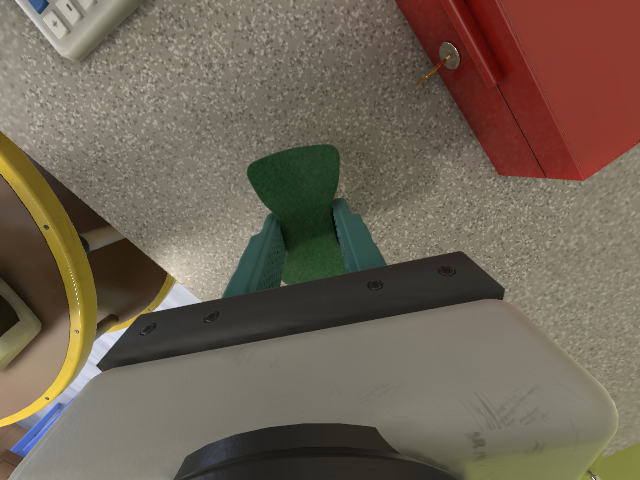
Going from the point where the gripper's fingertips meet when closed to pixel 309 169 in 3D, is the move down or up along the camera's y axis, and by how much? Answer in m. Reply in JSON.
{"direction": "up", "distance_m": 0.030}

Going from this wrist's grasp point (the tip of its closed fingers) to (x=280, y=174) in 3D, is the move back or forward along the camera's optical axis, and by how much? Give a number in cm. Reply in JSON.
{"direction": "back", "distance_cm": 2.9}

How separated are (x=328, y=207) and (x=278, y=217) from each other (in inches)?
1.39

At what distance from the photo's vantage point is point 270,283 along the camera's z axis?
11.9cm

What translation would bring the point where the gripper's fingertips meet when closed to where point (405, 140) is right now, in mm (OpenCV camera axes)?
(93, -82, 48)

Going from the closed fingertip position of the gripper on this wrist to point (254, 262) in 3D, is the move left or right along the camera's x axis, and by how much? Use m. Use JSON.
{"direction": "left", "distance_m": 0.024}

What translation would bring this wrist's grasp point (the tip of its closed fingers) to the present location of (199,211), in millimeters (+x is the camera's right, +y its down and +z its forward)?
(-121, -15, 68)

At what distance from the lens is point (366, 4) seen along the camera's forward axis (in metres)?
0.199

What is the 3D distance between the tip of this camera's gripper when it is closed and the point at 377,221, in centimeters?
10.3

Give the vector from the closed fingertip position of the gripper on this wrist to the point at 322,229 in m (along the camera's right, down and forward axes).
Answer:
(0.010, 0.009, -0.018)

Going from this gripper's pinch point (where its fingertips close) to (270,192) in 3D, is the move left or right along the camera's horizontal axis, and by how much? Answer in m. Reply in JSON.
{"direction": "left", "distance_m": 0.025}

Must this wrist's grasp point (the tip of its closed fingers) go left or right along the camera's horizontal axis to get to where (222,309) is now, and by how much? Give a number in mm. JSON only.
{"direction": "left", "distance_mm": 22}

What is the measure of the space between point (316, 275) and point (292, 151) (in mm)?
91

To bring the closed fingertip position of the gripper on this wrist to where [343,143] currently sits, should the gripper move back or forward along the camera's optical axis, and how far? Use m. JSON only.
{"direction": "forward", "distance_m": 0.048}

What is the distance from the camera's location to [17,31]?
0.203 m

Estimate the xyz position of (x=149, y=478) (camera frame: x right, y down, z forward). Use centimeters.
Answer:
(-2.9, 4.1, 4.0)

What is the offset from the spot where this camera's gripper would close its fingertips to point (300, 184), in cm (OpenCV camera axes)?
(-0.5, -2.1, -2.6)

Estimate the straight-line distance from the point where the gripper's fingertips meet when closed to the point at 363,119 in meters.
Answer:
0.120

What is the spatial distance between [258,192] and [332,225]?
55 millimetres

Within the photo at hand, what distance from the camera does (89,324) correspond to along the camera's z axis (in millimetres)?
324
